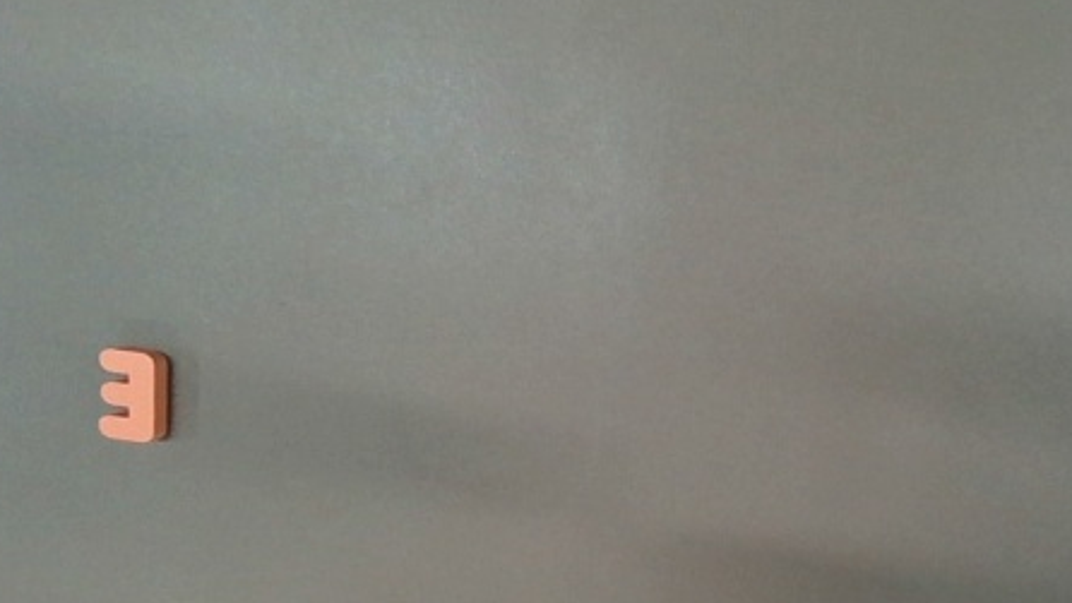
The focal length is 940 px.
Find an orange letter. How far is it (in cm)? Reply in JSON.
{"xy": [140, 395], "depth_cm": 31.6}
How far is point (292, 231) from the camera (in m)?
0.308
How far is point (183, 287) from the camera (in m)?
0.316
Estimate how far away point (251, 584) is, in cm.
33.2
